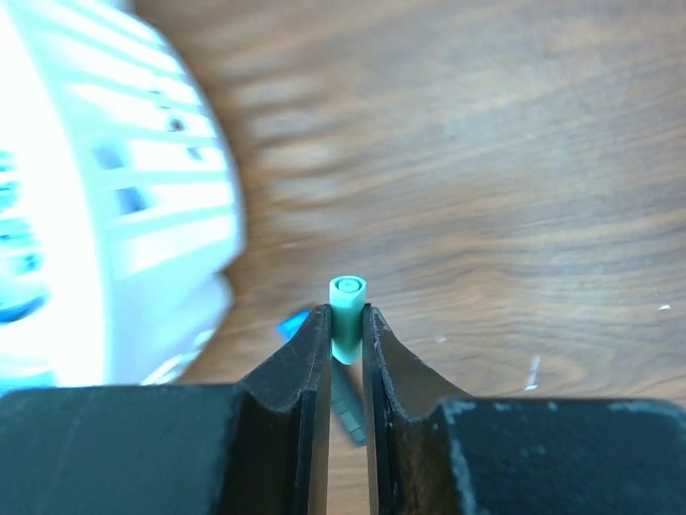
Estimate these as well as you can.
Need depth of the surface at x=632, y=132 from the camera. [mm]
227 millimeters.
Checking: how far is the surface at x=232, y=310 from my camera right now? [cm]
31.8 centimeters.
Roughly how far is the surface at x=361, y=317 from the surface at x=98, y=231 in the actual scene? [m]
0.096 meters.
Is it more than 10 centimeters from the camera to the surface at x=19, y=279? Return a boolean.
True
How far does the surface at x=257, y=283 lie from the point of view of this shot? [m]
0.307 meters.
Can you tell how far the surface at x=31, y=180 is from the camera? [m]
0.135 meters.
